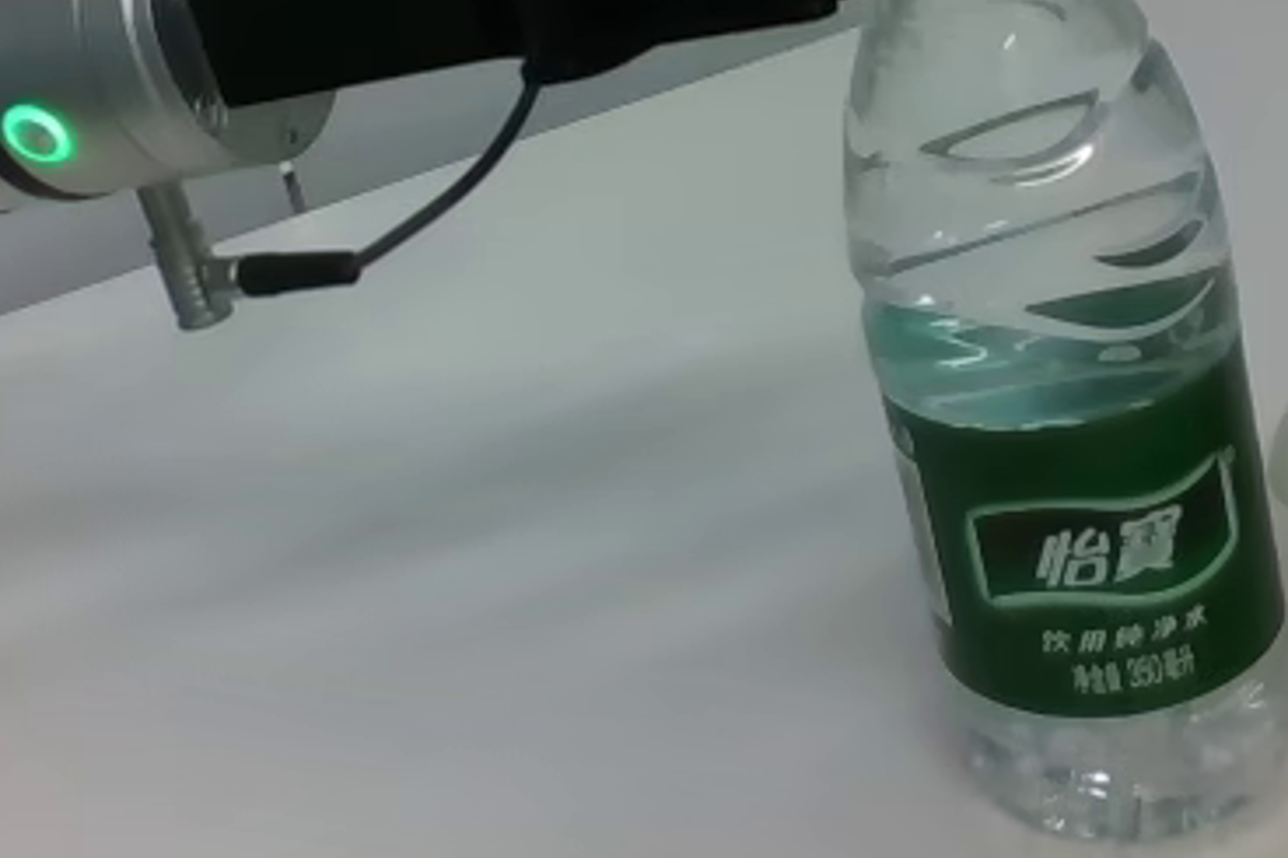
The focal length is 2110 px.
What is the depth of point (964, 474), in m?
0.329
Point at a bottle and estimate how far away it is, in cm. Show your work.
Pixel: (1037, 239)
Edges: (870, 336), (1231, 264)
Apparent span = sqrt((1231 - 870)^2 + (336 - 264)^2) = 368 px
Real span ≈ 5.6 cm
Distance = focal length * real span / apparent span = 2110 * 5.6 / 368 = 32.1 cm
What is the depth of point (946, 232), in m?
0.319
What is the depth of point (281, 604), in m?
0.494
